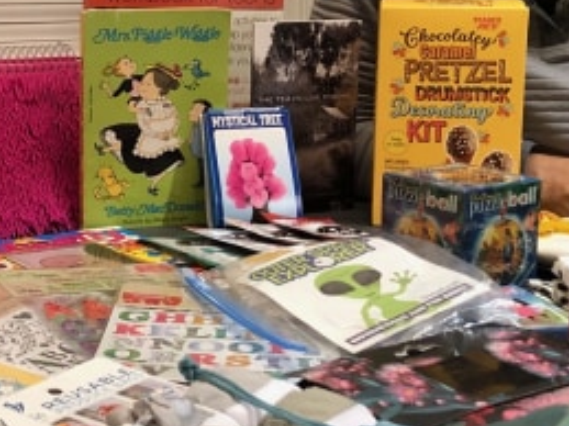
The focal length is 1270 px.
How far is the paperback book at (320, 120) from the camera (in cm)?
151.7
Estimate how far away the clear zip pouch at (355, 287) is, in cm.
108.0
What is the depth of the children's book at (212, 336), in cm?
99.4
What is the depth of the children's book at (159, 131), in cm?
142.6
